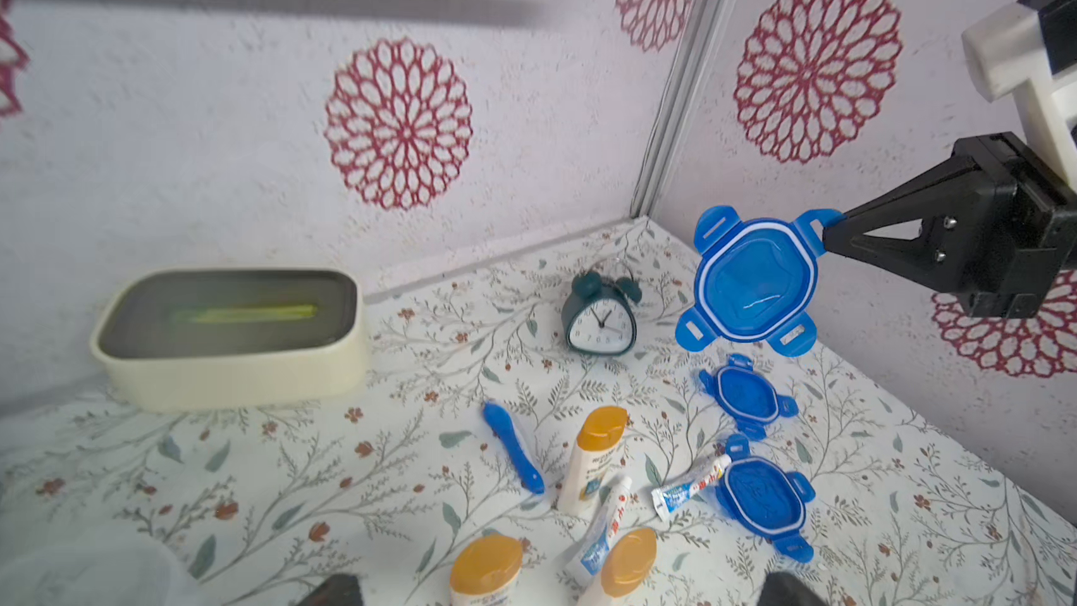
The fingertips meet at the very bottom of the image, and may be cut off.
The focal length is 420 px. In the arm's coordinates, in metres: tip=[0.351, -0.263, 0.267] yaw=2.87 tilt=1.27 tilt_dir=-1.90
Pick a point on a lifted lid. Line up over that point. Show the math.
Lifted lid: pixel (751, 275)
Spot straight below the gripper: below the picture
Error right in the picture ≈ 0.137 m
Error up in the picture ≈ 0.216 m
Picture right, in the arm's axes = (cos(yaw), sin(yaw)) = (cos(2.87), sin(2.87)) = (-0.963, 0.268)
Picture up, in the arm's axes = (-sin(yaw), cos(yaw)) = (-0.268, -0.963)
Move = error right * picture right + error up * picture up = 0.137 * (-0.963, 0.268) + 0.216 * (-0.268, -0.963) = (-0.190, -0.171) m
New position = tip + move = (0.351, -0.263) + (-0.190, -0.171) = (0.161, -0.434) m
Length of the move = sqrt((-0.190)^2 + (-0.171)^2) = 0.256 m
Lined up before the move (within 0.02 m)? 0.256 >= 0.02, so no
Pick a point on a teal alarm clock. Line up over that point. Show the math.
Teal alarm clock: pixel (598, 315)
Spot straight below the gripper: below the picture
Error right in the picture ≈ 0.067 m
Error up in the picture ≈ 0.346 m
Picture right, in the arm's axes = (cos(yaw), sin(yaw)) = (cos(2.87), sin(2.87)) = (-0.963, 0.268)
Picture up, in the arm's axes = (-sin(yaw), cos(yaw)) = (-0.268, -0.963)
Move = error right * picture right + error up * picture up = 0.067 * (-0.963, 0.268) + 0.346 * (-0.268, -0.963) = (-0.157, -0.315) m
New position = tip + move = (0.351, -0.263) + (-0.157, -0.315) = (0.194, -0.578) m
Length of the move = sqrt((-0.157)^2 + (-0.315)^2) = 0.352 m
Lined up before the move (within 0.02 m)? 0.352 >= 0.02, so no
